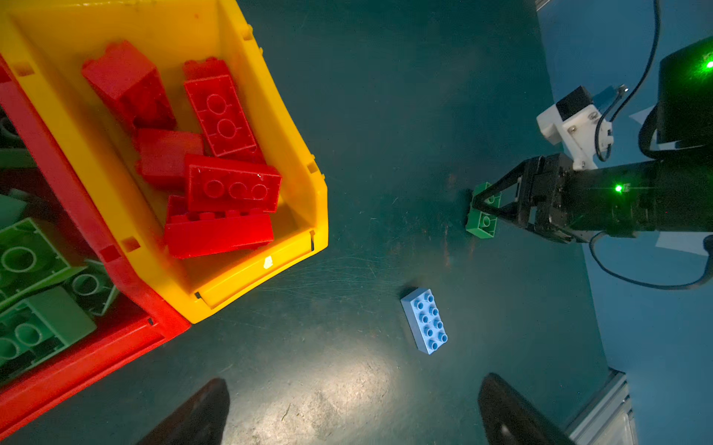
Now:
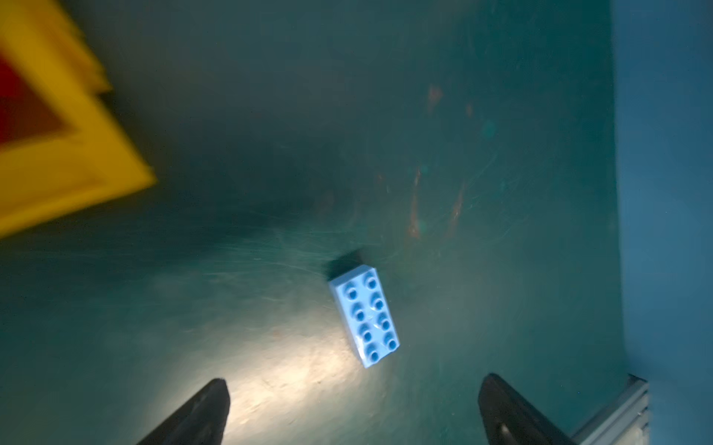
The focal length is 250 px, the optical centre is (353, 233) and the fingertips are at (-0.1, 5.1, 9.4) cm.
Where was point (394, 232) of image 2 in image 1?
[436, 265]
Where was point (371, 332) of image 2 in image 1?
[432, 329]
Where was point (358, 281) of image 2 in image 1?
[421, 297]
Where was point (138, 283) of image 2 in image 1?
[304, 303]
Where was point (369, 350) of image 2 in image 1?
[430, 342]
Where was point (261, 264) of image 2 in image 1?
[363, 290]
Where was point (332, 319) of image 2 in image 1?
[404, 324]
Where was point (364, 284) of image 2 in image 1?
[426, 299]
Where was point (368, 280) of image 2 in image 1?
[427, 296]
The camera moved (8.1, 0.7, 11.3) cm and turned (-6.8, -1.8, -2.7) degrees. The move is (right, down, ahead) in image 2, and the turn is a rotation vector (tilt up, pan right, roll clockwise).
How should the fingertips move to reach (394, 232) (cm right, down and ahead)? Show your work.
Same point in image 1: (436, 265)
Lens distortion: small
Corrected for the turn = (436, 265) rotated by (6.8, 1.8, 2.7) degrees = (443, 239)
Shift in x = 443 - 394 = 49 px
Pixels from centre = 443 - 353 = 90 px
Depth = (focal length × move right - pixels from centre × move ahead) / shift = (250 × 8.1 - 90 × 11.3) / 49 = (2025 - 1017) / 49 = 1008 / 49 = 20.6 cm
Right of the camera = (x - centre x) × depth / focal length = (394 - 353) × 20.6 / 250 = 3.4 cm
Down from the camera = (y - centre y) × depth / focal length = (232 - 233) × 20.6 / 250 = -0.1 cm
From the fingertips = (right, down, depth) - fingertips = (3.4, -0.1, 20.6) - (-0.1, 5.1, 9.4) = (3.5, -5.2, 11.2) cm
Between the fingers? no
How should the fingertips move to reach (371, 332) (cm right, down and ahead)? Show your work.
Same point in image 1: (432, 329)
Lens distortion: small
Corrected for the turn = (432, 329) rotated by (6.8, 1.8, 2.7) degrees = (434, 301)
Shift in x = 434 - 371 = 63 px
Pixels from centre = 434 - 353 = 81 px
Depth = (focal length × move right - pixels from centre × move ahead) / shift = (250 × 8.1 - 81 × 11.3) / 63 = (2025 - 915.3) / 63 = 1109.7 / 63 = 17.6 cm
Right of the camera ≈ 1.3 cm
Down from the camera ≈ 6.4 cm
From the fingertips = (right, down, depth) - fingertips = (1.3, 6.4, 17.6) - (-0.1, 5.1, 9.4) = (1.4, 1.3, 8.2) cm
Between the fingers? no
